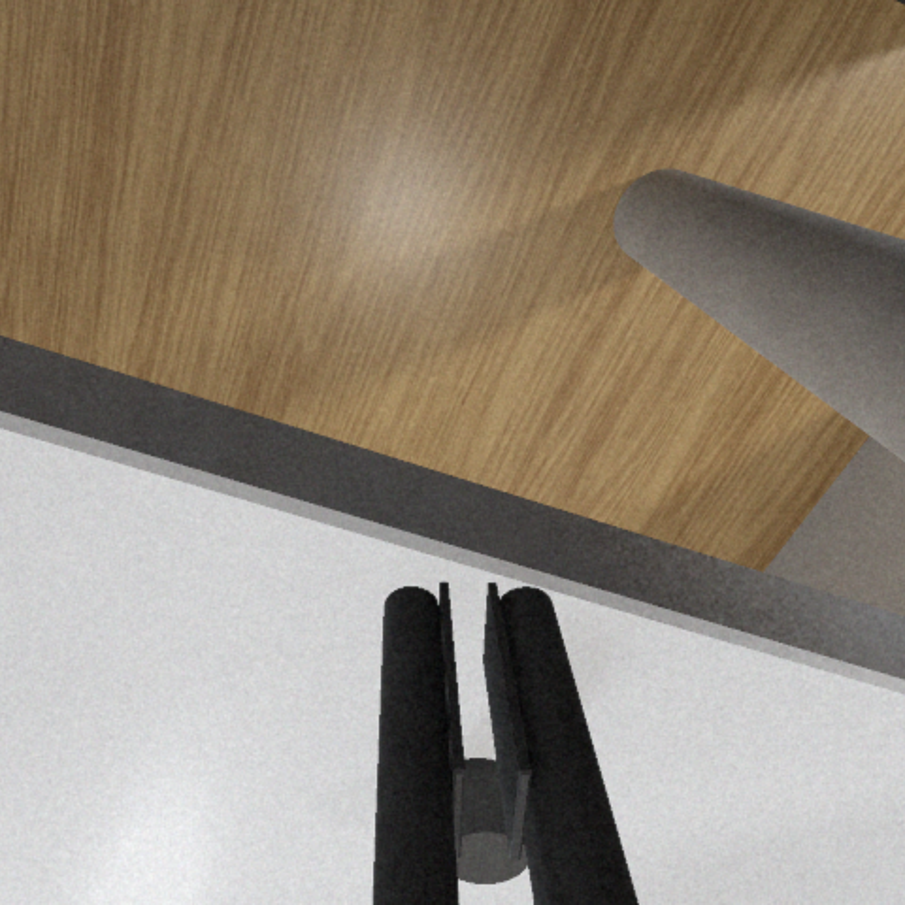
Point (136, 779) sideways from the fingers: how far, in inches? No need to be exact. left: 3
camera image wise should i go up or down to be aiming at the cap down
Robot, how far are your fingertips from point (713, 756), in inches? No need to be exact. Just the number. 3
how far is point (136, 779) off the gripper line vertically in the hand cam
I need it in inches. No need to be exact. down: 2
